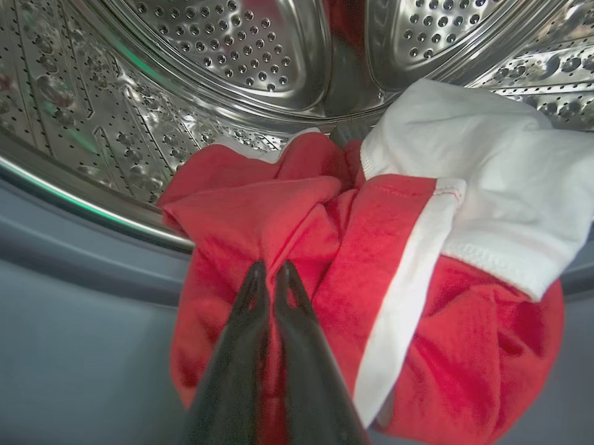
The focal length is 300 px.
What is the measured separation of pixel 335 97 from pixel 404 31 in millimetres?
89

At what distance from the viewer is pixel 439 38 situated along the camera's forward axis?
28.4 cm

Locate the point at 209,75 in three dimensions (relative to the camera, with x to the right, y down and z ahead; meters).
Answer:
(-0.094, -0.158, 0.314)

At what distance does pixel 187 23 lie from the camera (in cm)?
28.6

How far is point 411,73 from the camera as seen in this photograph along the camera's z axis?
0.302 m

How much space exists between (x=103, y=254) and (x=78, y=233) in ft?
0.042

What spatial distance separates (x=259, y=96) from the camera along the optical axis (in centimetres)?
33.4

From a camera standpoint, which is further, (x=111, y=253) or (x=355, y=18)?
(x=355, y=18)

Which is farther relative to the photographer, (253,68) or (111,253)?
(253,68)

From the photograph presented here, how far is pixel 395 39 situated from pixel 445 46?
0.047 meters

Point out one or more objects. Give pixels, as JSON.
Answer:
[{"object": "red clothes", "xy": [412, 246]}, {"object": "grey rubber ring", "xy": [9, 277]}, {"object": "steel drum", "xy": [233, 56]}]

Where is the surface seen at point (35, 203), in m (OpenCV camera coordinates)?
(-0.103, -0.007, 0.110)

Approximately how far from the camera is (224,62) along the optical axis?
1.022 ft

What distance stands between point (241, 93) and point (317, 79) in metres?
0.086

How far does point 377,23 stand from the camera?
280 millimetres

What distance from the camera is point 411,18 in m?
0.278

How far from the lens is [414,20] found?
0.916ft

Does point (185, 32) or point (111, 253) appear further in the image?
point (185, 32)
